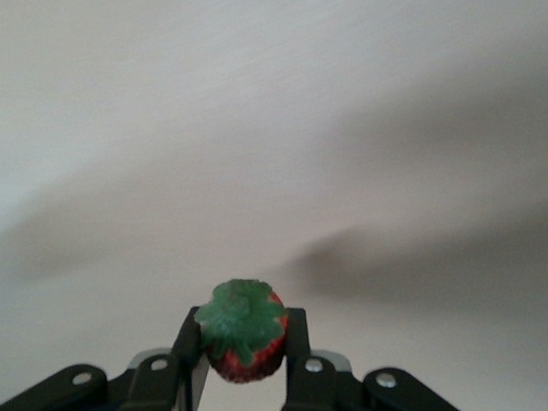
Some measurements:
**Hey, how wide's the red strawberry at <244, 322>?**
About 2.9cm

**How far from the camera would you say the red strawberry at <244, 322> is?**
About 13.8cm

